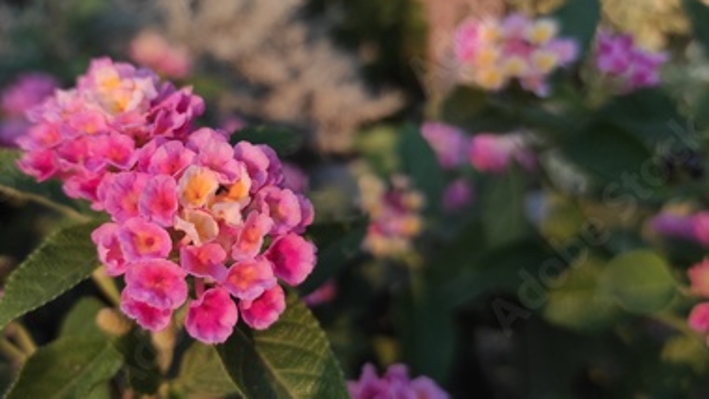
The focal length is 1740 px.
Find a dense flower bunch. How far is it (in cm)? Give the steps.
Location: (173, 201)
Opposite edges: (60, 92), (281, 306)
Apparent size = √((281 − 60)² + (306 − 92)²) = 308 px
Real size ≈ 5.0 cm
Distance from the camera = focal length × real size / apparent size = 1740 × 5.0 / 308 = 28.2 cm
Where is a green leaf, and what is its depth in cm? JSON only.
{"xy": [10, 177], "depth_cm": 32.4}
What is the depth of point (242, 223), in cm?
28.1
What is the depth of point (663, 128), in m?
0.431
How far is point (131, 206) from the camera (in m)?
0.286
